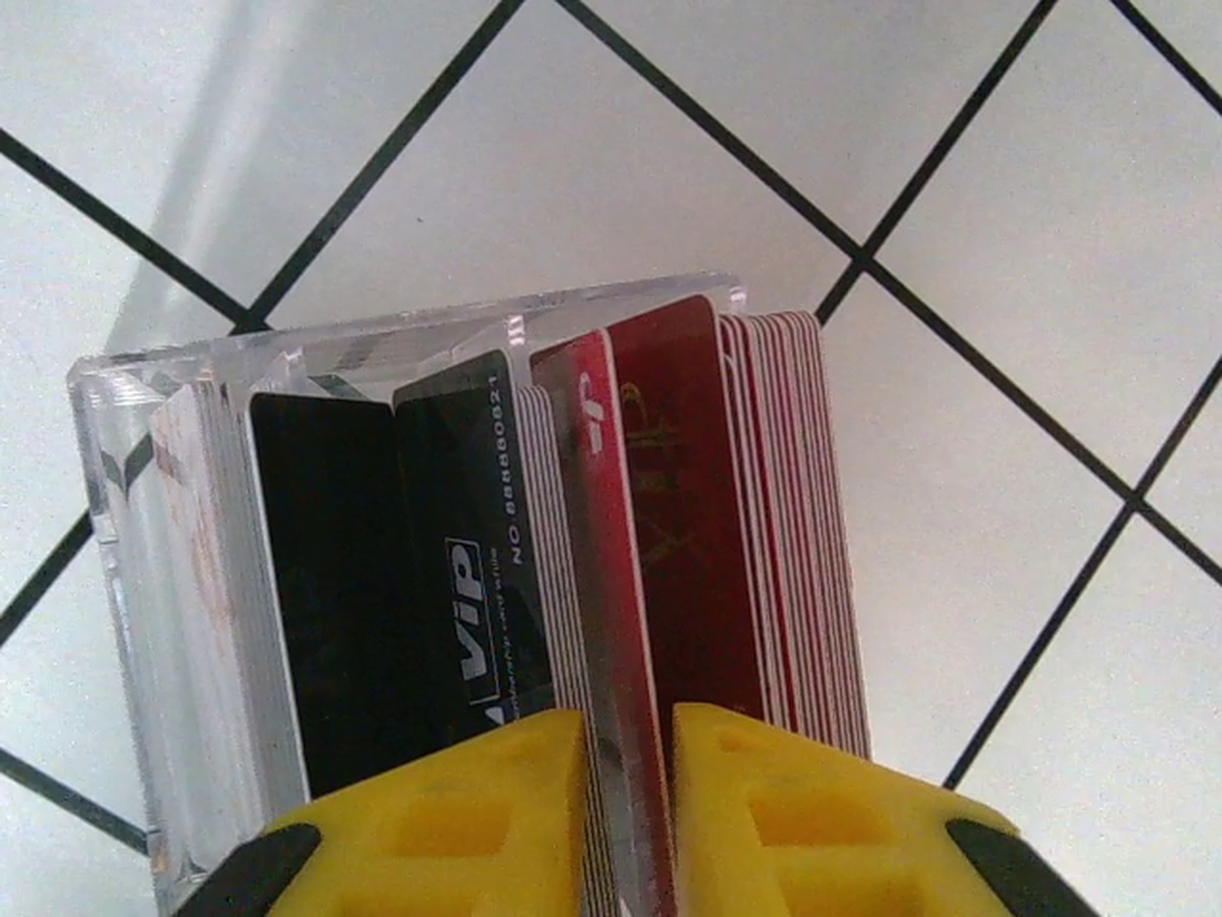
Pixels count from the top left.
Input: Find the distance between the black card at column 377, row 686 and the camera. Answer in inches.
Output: 4.7
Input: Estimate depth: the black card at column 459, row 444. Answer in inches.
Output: 4.6
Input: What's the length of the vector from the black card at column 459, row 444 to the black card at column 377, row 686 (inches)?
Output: 1.6
